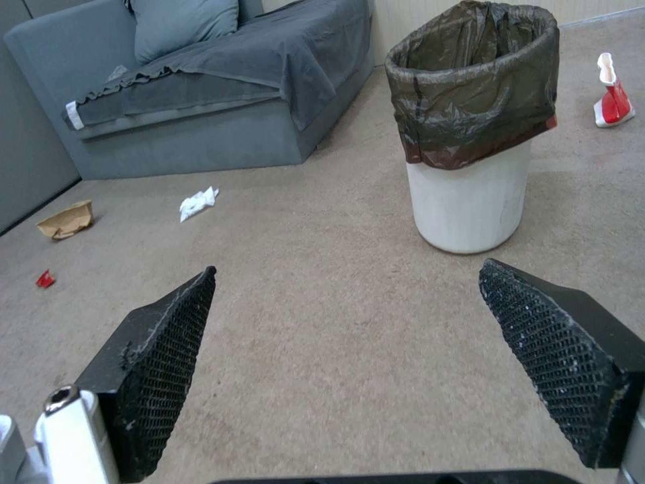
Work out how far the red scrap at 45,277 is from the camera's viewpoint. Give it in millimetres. 1014 millimetres
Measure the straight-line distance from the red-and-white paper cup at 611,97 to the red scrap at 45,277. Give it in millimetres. 1549 millimetres
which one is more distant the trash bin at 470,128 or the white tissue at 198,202 The white tissue
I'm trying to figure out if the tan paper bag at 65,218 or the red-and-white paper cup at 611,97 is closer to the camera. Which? The red-and-white paper cup
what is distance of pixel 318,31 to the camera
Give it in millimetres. 997 millimetres
